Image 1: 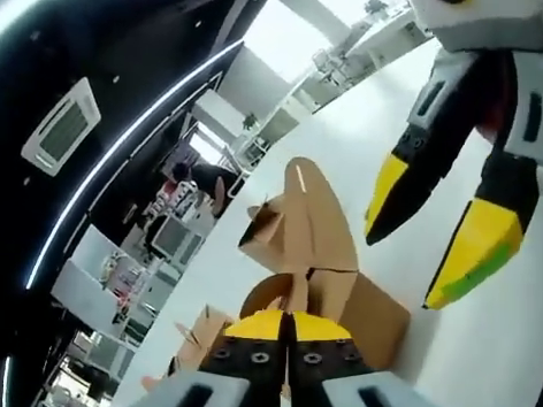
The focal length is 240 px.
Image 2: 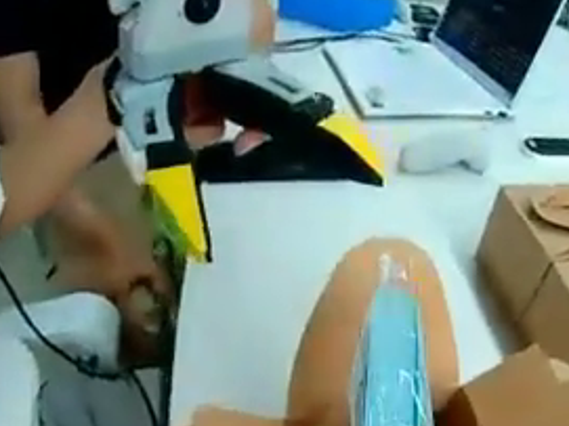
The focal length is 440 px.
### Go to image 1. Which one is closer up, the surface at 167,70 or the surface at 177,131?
The surface at 167,70

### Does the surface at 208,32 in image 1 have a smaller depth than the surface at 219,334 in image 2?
No

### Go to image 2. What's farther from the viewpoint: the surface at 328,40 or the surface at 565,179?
The surface at 328,40

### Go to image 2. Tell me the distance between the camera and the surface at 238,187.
0.49m

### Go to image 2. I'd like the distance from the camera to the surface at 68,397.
0.39m

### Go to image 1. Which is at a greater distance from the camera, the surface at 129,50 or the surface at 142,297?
The surface at 142,297

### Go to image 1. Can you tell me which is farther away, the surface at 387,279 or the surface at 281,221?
The surface at 281,221

